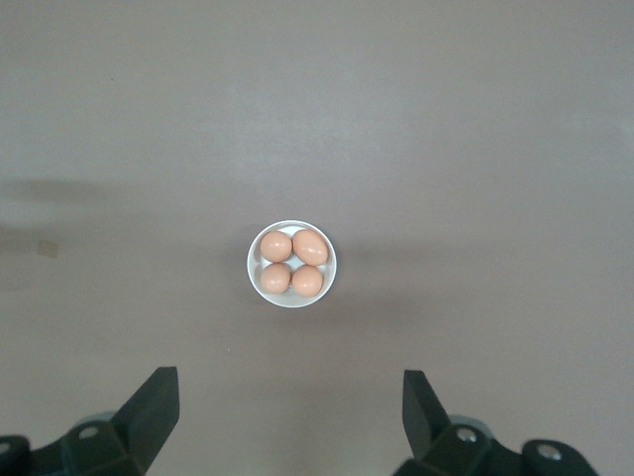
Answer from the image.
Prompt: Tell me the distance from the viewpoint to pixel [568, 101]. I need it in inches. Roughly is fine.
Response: about 21in

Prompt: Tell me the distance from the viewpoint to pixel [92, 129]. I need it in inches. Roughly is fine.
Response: about 21in

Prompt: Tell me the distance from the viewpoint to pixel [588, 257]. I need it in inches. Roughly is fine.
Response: about 22in

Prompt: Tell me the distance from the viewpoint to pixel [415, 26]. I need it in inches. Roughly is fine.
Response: about 20in

